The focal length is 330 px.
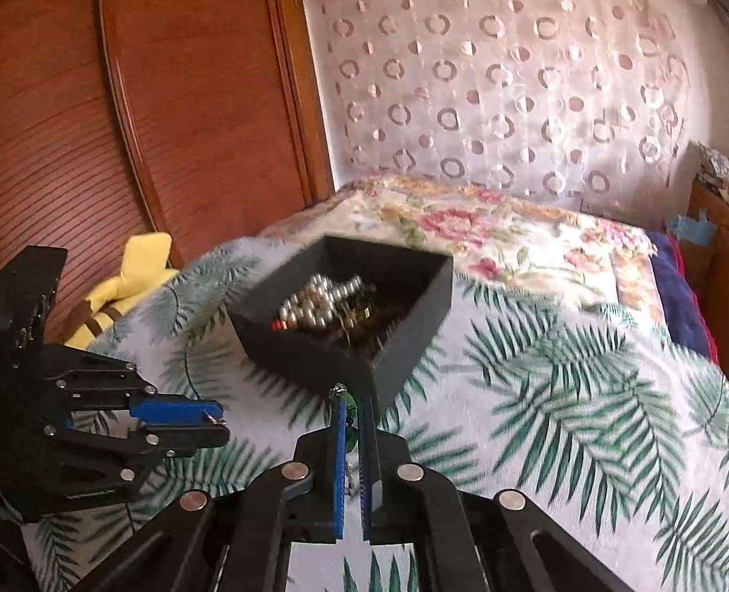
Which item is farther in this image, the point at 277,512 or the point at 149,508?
the point at 149,508

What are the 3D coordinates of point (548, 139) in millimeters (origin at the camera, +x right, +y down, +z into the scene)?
(1072, -937, 1519)

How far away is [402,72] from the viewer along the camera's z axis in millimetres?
1693

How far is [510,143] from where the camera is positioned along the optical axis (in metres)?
1.659

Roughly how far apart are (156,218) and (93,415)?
0.767 meters

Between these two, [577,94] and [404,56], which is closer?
[577,94]

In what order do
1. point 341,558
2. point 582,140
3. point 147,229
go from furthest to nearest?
point 582,140 → point 147,229 → point 341,558

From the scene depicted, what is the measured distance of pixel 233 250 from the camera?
455 mm

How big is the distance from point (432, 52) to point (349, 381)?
208.1 centimetres

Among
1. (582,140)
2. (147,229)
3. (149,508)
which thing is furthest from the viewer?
(582,140)

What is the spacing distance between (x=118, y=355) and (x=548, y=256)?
1043 millimetres

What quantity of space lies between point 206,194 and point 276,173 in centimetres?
34.7

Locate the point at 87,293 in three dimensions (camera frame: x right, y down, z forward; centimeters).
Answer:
(-77.2, -3.0, 66.8)

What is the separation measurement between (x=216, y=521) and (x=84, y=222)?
95.3cm

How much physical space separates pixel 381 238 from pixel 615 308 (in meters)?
0.713

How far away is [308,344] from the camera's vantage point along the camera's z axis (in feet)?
0.611

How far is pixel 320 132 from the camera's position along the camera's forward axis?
6.909ft

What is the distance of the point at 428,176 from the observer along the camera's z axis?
6.733 ft

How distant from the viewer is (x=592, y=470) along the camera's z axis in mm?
142

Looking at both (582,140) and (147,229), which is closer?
(147,229)

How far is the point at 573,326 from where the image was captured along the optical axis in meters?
0.244

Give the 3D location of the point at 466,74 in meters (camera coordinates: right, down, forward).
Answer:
(0.606, -1.320, 1.527)

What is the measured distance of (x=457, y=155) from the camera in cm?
187.5
